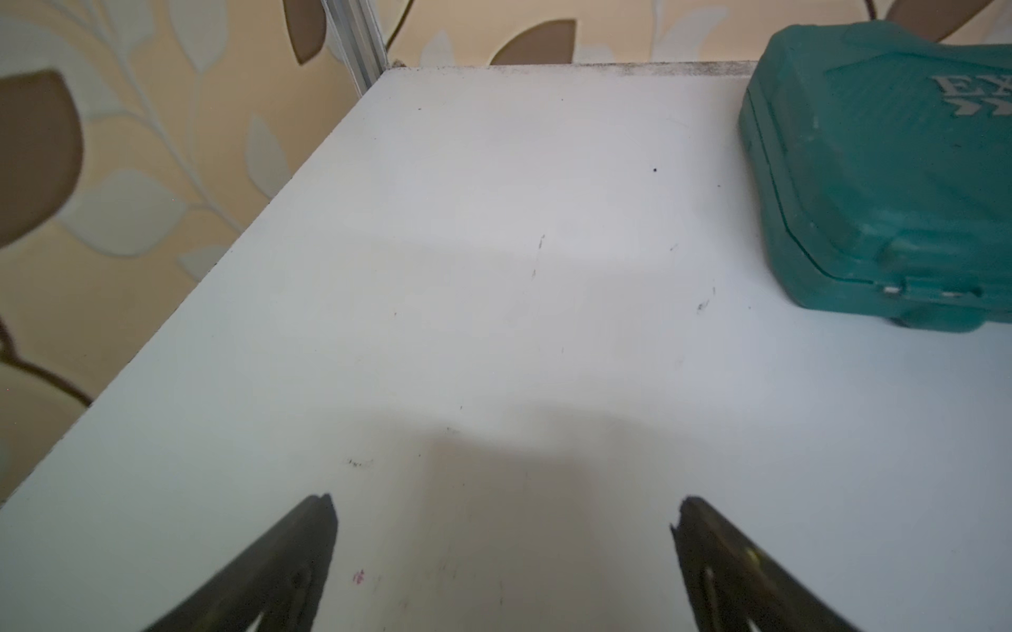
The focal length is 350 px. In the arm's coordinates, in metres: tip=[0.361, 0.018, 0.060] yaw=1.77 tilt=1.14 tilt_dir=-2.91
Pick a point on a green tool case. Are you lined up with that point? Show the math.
Green tool case: pixel (875, 180)
Going straight down, the gripper lands at: (515, 543)
Offset right in the picture: about 0.156 m
Offset up in the picture: about 0.112 m
Picture right, in the arm's axes = (cos(yaw), sin(yaw)) = (cos(1.77), sin(1.77)) = (-0.198, 0.980)
Picture up, in the arm's axes = (-sin(yaw), cos(yaw)) = (-0.980, -0.198)
Move = offset right * picture right + offset up * picture up = 0.156 * (-0.198, 0.980) + 0.112 * (-0.980, -0.198) = (-0.141, 0.131) m
Target = tip + move = (0.361, 0.018) + (-0.141, 0.131) = (0.220, 0.149) m
Length of the move = sqrt((-0.141)^2 + 0.131^2) = 0.192 m
Lined up (within 0.02 m)? 0.192 >= 0.02, so no
